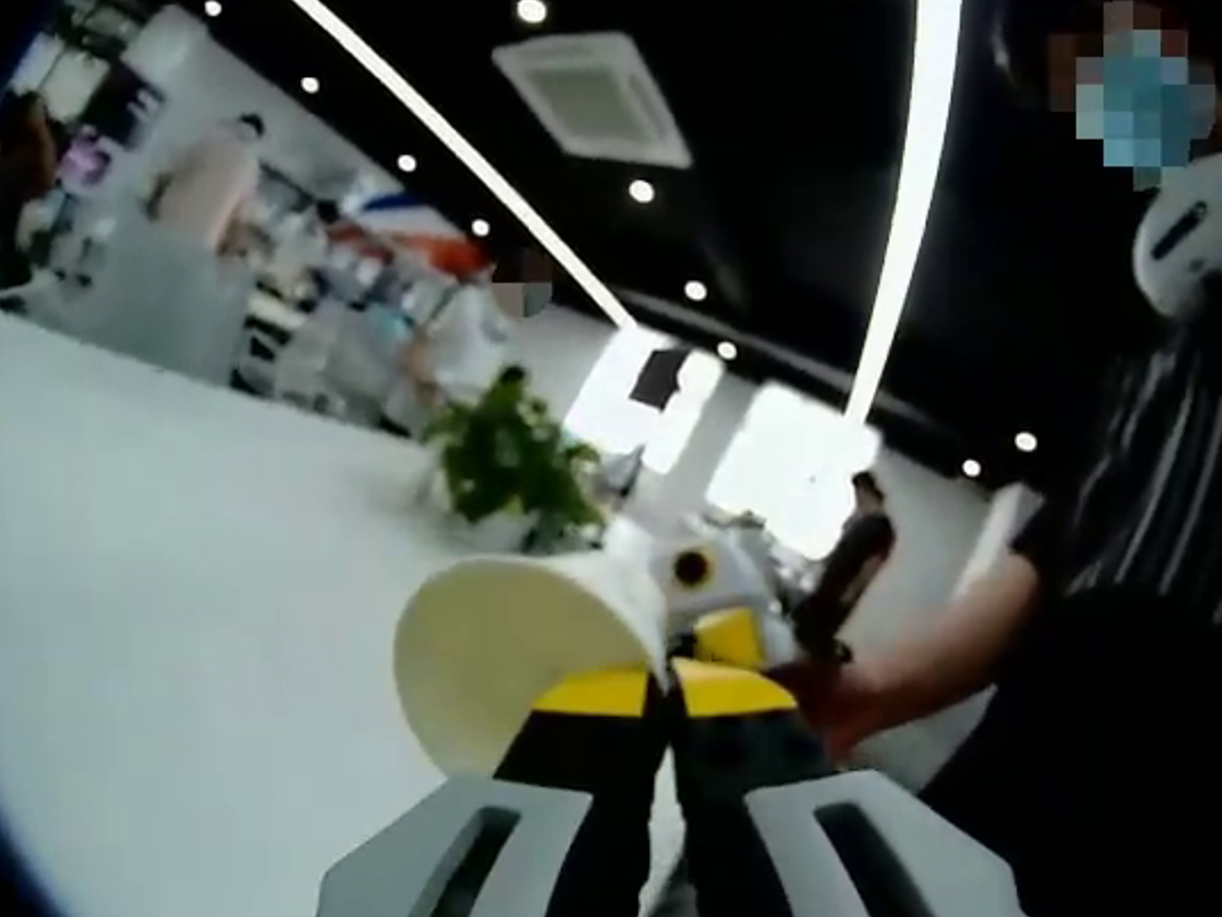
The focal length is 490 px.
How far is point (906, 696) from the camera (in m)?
0.31
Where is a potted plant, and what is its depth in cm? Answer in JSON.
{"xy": [514, 475], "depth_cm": 83.3}
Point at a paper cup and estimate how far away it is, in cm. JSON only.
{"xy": [493, 630], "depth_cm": 10.2}
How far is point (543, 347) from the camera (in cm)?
636.1
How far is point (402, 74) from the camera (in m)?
2.50
